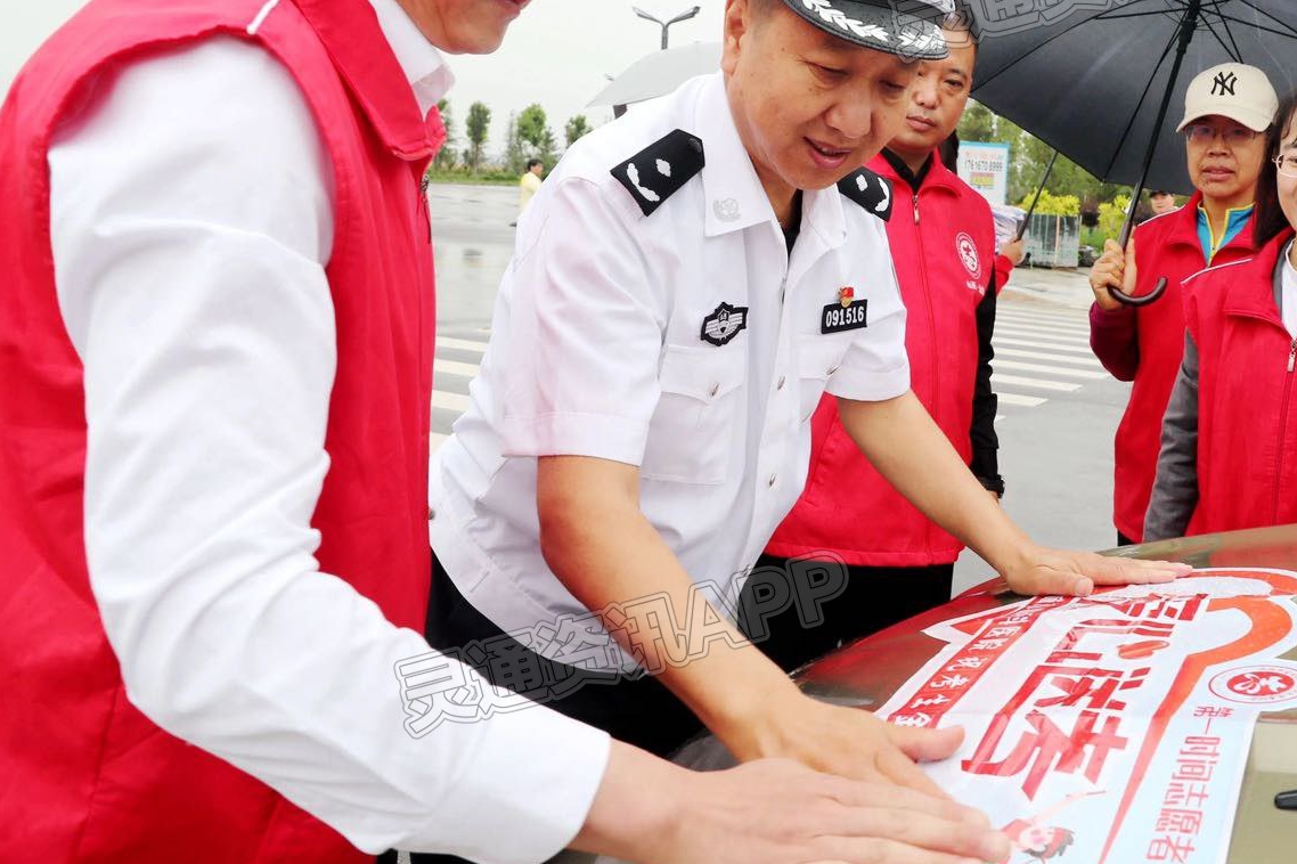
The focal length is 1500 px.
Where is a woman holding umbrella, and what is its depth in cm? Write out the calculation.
Pixel: (1174, 258)
Opposite edges: (1122, 541), (1240, 66)
Size in the image = √((1240 - 1122)² + (541 - 66)²) = 489 px
Physical size ≈ 85.3 cm
Distance from the camera = focal length · physical size / size in the image = 1500 · 85.3 / 489 = 261.7 cm
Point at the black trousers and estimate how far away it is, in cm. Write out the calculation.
Pixel: (838, 603)
Opposite edges: (743, 621), (952, 580)
Size in the image = √((952 - 743)² + (621 - 580)²) = 213 px
Physical size ≈ 31.5 cm
Distance from the camera = focal length · physical size / size in the image = 1500 · 31.5 / 213 = 221.8 cm
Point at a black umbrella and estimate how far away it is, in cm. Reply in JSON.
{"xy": [1177, 19], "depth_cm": 280.4}
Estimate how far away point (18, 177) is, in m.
0.995
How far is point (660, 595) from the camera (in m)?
1.282
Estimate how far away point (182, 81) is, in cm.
99.6
